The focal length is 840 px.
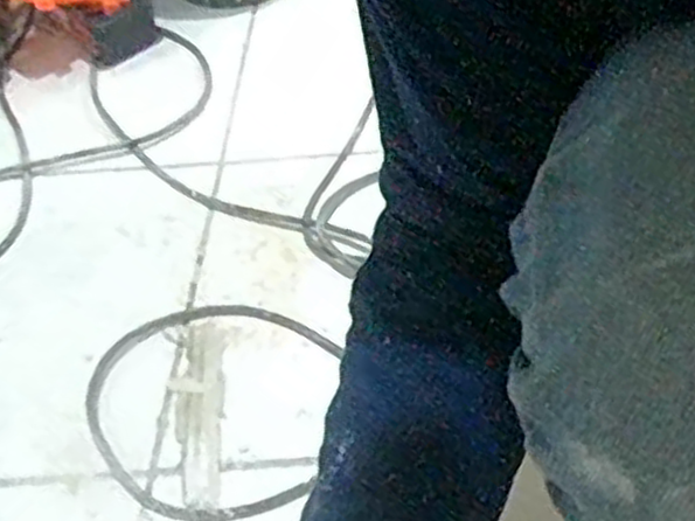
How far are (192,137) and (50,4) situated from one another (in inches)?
7.92

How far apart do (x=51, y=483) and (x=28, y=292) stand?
0.171 metres

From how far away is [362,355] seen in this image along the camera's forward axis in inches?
14.67

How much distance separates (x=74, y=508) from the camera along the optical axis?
1.877 feet

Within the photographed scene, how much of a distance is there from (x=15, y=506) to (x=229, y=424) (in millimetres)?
138

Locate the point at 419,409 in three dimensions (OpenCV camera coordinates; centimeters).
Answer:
(3.1, 6.2, 35.8)

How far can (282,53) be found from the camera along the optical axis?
88.9cm

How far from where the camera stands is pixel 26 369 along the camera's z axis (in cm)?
65.0

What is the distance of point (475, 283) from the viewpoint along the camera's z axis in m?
0.338

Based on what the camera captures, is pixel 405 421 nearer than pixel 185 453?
Yes

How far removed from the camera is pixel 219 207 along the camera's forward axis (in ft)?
2.405

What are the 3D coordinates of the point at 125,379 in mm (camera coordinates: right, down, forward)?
(-153, 82, 626)

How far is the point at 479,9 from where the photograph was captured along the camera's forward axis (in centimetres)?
29.1

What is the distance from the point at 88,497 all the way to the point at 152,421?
5.9 centimetres

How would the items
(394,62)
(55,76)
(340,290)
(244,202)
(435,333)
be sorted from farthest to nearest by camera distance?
(55,76) → (244,202) → (340,290) → (435,333) → (394,62)

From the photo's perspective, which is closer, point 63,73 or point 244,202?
point 244,202

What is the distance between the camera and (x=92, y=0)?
0.874 metres

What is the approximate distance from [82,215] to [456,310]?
478mm

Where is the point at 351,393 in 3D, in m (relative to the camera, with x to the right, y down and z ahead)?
(0.003, 0.056, 0.367)

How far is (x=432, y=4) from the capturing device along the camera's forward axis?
0.288 metres

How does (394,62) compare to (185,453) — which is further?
(185,453)

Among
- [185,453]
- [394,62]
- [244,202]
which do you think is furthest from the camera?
[244,202]

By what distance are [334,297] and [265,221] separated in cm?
10.5
